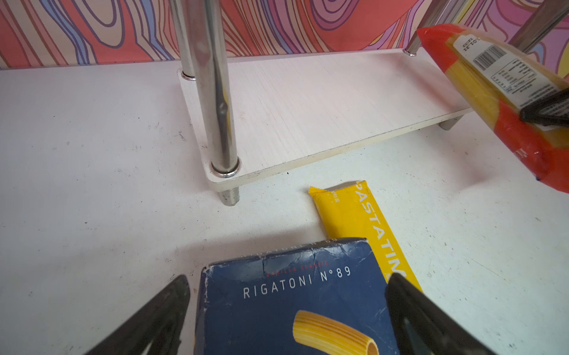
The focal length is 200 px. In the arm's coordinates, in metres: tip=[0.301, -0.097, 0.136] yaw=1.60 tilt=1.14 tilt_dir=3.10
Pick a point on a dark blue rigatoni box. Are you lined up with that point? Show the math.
Dark blue rigatoni box: at (299, 300)
Going straight down, the gripper lands at: (271, 306)
Error right in the image: about 0.020 m
Error up in the image: about 0.004 m
Image right, in the arm's axes = (cos(yaw), sin(yaw)) = (cos(1.60), sin(1.60)) = (-0.029, 1.000)
Image up, in the arm's axes = (-sin(yaw), cos(yaw)) = (-1.000, -0.029)
Move = error right * image right + error up * image up = 0.020 * (-0.029, 1.000) + 0.004 * (-1.000, -0.029) = (-0.005, 0.020) m
Target = tip + move = (0.301, -0.097) + (-0.005, 0.020) = (0.296, -0.077) m
Distance to move = sqrt((-0.005)^2 + 0.020^2) = 0.021 m
Lined up (within 0.02 m)? 0.021 >= 0.02, so no
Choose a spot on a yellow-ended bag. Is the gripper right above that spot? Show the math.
Yellow-ended bag: at (352, 217)
Going straight down, the gripper lands at: (271, 306)
Error right in the image: about 0.096 m
Error up in the image: about 0.089 m
Image right, in the arm's axes = (cos(yaw), sin(yaw)) = (cos(1.60), sin(1.60)) = (-0.029, 1.000)
Image up, in the arm's axes = (-sin(yaw), cos(yaw)) = (-1.000, -0.029)
Move = error right * image right + error up * image up = 0.096 * (-0.029, 1.000) + 0.089 * (-1.000, -0.029) = (-0.092, 0.093) m
Target = tip + move = (0.301, -0.097) + (-0.092, 0.093) = (0.209, -0.004) m
Distance to move = sqrt((-0.092)^2 + 0.093^2) = 0.131 m
Lined up (within 0.02 m)? 0.131 >= 0.02, so no
